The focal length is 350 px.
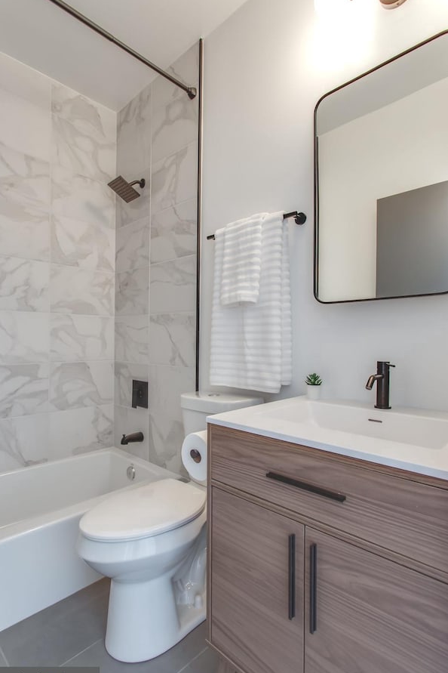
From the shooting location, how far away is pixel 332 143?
129 cm

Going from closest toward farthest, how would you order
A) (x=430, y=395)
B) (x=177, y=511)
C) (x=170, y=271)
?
(x=430, y=395), (x=177, y=511), (x=170, y=271)

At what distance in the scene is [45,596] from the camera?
143 centimetres

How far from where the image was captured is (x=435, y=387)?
3.48 feet

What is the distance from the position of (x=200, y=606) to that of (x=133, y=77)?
2735 millimetres

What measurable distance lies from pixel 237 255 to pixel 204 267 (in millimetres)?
353

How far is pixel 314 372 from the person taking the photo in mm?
1335

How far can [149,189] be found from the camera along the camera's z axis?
2.14 metres

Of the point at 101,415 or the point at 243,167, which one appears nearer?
the point at 243,167

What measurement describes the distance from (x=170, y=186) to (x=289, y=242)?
0.94 metres

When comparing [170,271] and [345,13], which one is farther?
[170,271]

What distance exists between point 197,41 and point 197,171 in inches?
26.3

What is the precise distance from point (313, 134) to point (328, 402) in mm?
1011

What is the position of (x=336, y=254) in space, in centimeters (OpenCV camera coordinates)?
(41, -29, 128)

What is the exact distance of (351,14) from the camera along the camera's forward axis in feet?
4.12

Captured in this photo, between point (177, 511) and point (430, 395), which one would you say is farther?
point (177, 511)

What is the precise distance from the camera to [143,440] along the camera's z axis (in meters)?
2.11

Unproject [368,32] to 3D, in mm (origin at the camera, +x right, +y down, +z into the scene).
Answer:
(493, -1036, 1224)

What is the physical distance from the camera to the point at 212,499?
98 centimetres

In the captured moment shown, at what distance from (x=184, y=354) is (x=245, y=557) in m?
1.14

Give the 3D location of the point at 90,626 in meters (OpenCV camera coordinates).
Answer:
(-0.51, 1.11, 1.33)

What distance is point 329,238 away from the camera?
1296 millimetres

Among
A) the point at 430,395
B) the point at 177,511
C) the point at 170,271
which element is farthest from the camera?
the point at 170,271
